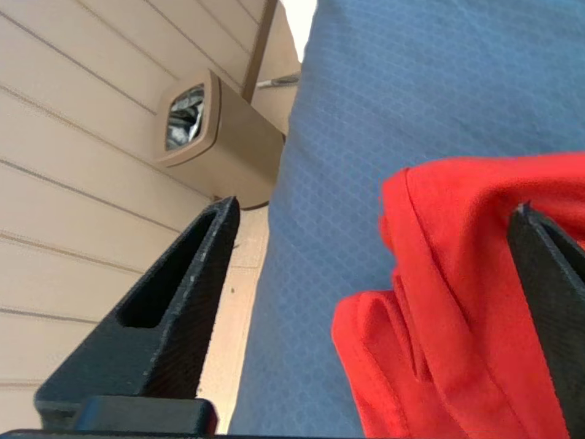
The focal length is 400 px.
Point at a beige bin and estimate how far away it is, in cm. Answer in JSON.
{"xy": [212, 142], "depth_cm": 86.0}
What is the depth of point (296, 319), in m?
0.24
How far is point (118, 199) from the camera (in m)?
0.90
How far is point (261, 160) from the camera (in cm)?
100.1
